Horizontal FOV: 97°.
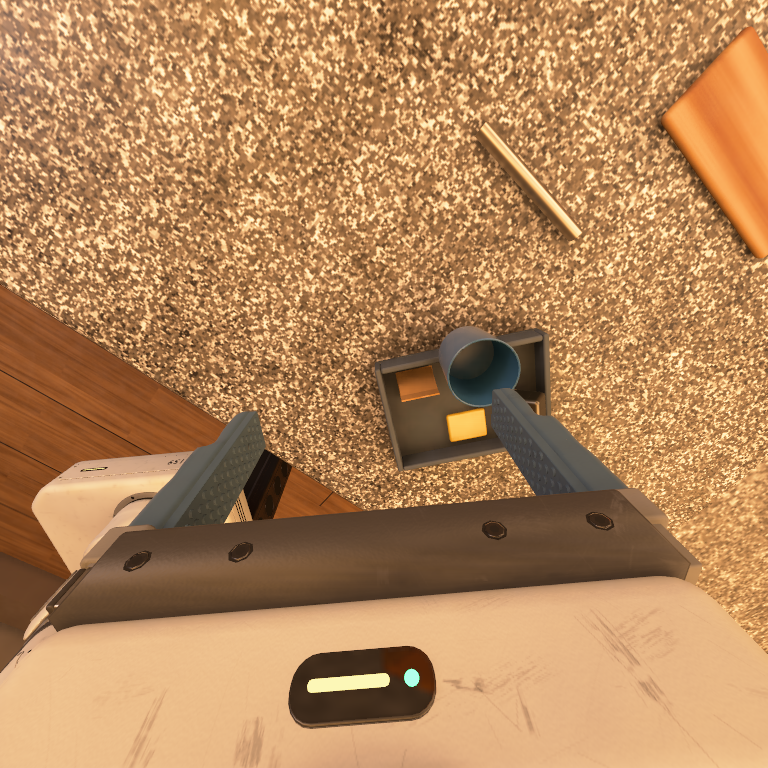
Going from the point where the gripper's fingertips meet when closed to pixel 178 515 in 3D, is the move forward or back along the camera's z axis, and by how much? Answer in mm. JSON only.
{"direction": "back", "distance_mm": 65}

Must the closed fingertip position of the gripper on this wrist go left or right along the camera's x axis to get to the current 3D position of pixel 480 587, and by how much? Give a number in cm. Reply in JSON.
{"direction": "right", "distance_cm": 2.0}

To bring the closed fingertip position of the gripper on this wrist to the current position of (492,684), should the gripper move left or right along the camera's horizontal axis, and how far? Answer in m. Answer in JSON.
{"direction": "right", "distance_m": 0.018}

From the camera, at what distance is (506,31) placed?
332 millimetres

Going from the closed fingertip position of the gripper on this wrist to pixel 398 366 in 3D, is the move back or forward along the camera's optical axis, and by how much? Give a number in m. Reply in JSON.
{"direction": "forward", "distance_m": 0.260}

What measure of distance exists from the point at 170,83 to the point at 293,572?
18.91 inches

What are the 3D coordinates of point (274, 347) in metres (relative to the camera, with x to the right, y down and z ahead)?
(-0.145, -0.048, 0.446)

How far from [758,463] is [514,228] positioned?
0.560m

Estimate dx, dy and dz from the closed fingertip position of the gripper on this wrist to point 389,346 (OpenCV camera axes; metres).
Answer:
(0.011, -0.067, 0.287)

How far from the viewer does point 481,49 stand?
33.6cm

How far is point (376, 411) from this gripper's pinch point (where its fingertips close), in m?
0.324

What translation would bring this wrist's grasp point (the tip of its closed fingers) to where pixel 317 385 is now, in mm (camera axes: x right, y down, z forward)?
(-89, -14, 305)

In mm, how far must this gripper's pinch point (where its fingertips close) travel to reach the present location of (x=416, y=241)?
306

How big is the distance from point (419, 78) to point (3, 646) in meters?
3.140

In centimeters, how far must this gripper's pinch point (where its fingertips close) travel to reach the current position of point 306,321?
30.4

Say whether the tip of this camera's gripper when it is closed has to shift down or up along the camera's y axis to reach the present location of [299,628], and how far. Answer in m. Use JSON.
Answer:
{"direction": "down", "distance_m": 0.021}

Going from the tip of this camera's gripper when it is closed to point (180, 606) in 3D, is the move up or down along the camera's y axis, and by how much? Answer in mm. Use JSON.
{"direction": "down", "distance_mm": 21}

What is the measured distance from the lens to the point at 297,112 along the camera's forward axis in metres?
0.352

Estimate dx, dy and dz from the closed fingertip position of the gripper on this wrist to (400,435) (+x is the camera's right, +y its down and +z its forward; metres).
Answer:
(0.028, 0.059, 0.332)

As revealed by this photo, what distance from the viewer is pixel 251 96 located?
346 millimetres
